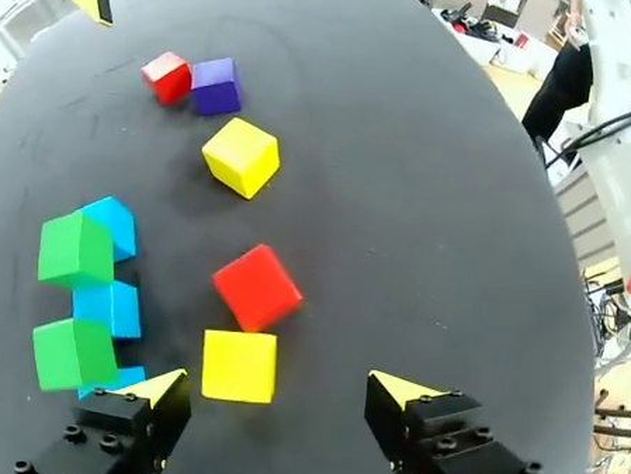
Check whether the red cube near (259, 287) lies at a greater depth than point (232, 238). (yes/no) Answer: No.
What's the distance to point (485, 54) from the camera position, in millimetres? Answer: ~1333 mm.
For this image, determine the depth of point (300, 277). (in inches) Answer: ~6.3 in.
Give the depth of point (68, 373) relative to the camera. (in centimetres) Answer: ~8.0 cm.
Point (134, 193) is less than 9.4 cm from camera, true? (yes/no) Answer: No.
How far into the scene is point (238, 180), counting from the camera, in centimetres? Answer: ~15.8 cm.
